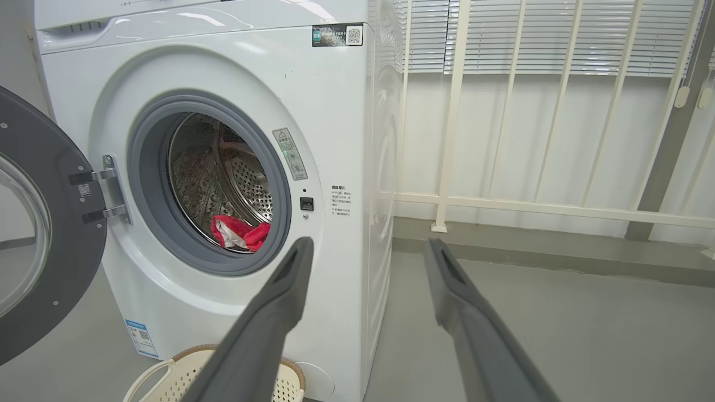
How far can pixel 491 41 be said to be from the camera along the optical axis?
122.3 centimetres

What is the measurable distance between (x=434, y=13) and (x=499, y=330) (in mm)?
1490

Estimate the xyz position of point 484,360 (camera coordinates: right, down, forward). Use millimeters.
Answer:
(29, 36, 60)

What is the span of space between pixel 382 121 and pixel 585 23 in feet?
3.77

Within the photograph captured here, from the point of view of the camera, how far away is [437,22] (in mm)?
1262

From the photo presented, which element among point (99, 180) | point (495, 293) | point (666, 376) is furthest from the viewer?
point (495, 293)

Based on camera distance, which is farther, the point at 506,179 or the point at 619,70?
the point at 506,179

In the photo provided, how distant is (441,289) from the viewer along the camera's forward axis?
0.09m

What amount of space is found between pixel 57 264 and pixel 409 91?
53.07 inches

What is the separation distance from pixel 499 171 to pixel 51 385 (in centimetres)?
175.0

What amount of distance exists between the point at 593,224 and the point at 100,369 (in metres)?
2.00

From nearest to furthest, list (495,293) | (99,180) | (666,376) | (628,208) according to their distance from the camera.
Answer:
1. (99,180)
2. (666,376)
3. (495,293)
4. (628,208)

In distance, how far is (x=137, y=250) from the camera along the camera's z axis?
593 mm

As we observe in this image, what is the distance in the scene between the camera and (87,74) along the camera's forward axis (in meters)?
0.48

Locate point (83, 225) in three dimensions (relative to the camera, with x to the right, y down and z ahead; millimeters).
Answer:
(-510, 45, 503)

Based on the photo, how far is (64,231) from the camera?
47.4 centimetres

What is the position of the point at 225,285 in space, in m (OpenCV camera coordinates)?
(-0.275, 0.177, 0.568)

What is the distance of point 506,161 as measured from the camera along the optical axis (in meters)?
1.35

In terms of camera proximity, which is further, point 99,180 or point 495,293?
point 495,293

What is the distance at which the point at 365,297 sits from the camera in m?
0.50

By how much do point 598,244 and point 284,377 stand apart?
1475 millimetres

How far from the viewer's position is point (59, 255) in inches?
18.38

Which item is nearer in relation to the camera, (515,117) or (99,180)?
(99,180)
